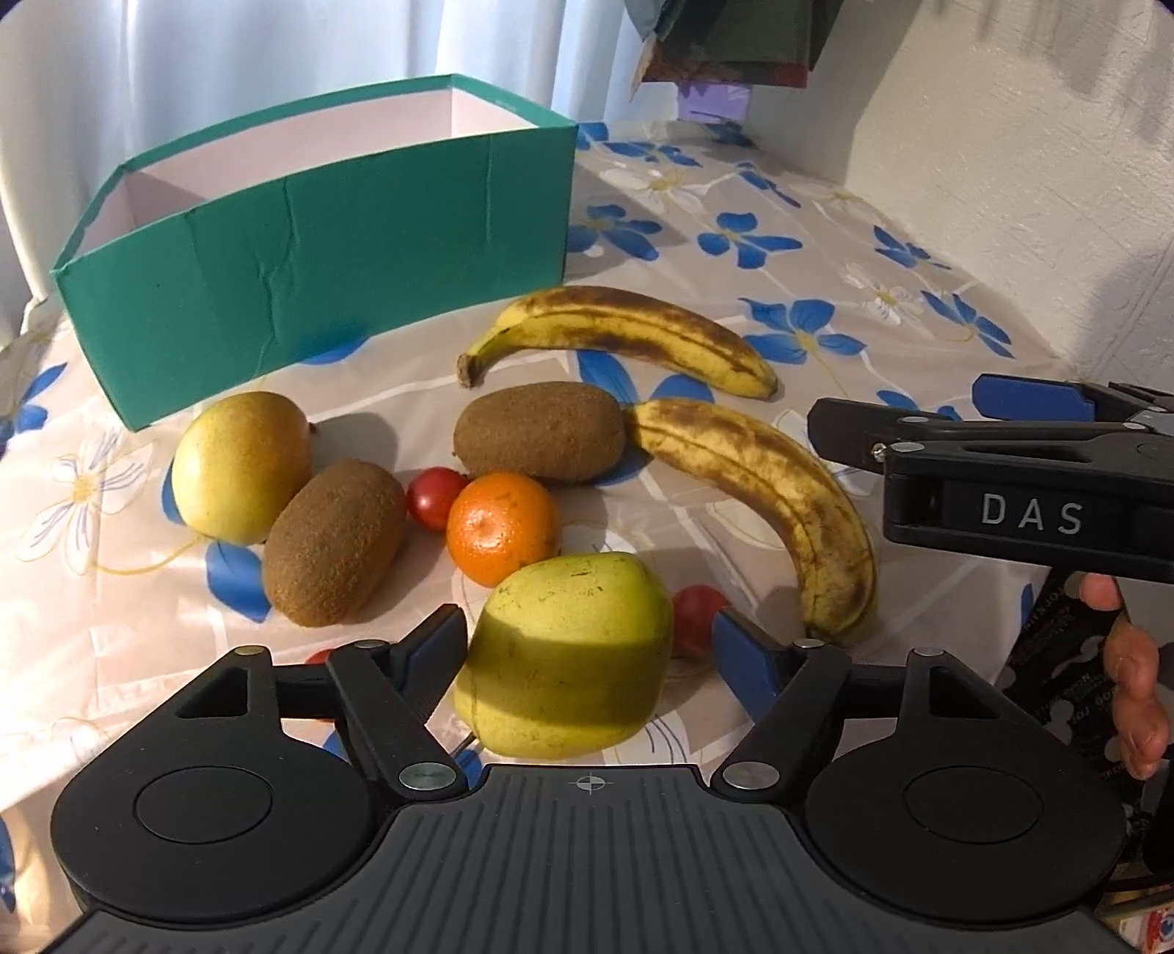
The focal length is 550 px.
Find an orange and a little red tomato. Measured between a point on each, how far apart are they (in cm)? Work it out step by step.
Orange: at (503, 521), depth ≈ 18.4 cm
Little red tomato: at (434, 488), depth ≈ 20.7 cm
Difference across the image ≈ 3.3 cm
Depth difference = 20.7 - 18.4 = 2.3 cm
Distance = √(difference across the image² + depth difference²) = √(3.3² + 2.3²) = 4.0 cm
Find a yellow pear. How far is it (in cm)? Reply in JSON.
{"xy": [242, 459], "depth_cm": 17.1}
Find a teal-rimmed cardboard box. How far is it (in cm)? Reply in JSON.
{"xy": [266, 240], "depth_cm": 20.7}
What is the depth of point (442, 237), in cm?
26.4
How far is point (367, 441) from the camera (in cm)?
24.1
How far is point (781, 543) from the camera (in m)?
0.23
